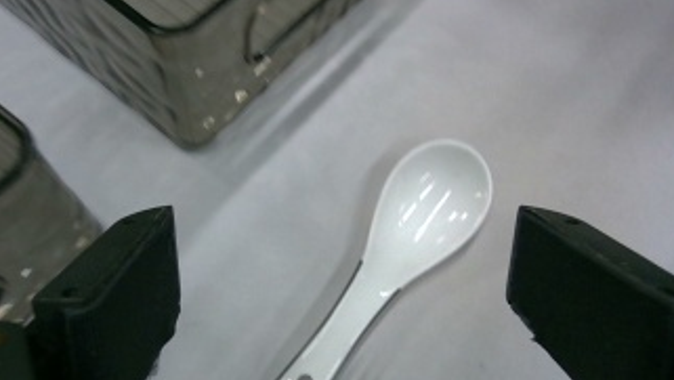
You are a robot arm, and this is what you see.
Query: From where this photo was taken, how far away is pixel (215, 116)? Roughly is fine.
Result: It's 19 centimetres away.
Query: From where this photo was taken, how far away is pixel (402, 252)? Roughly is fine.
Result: It's 19 centimetres away.
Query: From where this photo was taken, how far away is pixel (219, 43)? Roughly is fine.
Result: It's 15 centimetres away.
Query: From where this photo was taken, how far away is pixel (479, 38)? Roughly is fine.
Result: It's 26 centimetres away.
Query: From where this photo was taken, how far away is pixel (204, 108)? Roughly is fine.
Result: It's 17 centimetres away.
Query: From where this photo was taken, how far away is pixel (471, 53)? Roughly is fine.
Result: It's 25 centimetres away.
